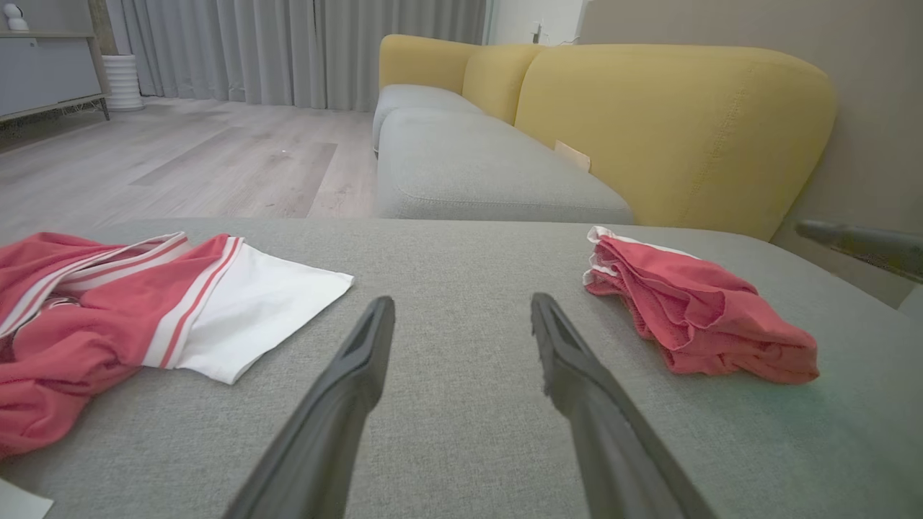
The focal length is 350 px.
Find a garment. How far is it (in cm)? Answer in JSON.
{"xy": [700, 311], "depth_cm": 24.1}
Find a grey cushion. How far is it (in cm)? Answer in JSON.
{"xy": [805, 451], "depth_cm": 23.5}
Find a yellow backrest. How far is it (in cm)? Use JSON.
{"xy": [696, 121], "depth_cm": 69.2}
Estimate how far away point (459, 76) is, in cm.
264.8
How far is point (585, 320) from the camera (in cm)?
31.1
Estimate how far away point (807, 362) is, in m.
0.257
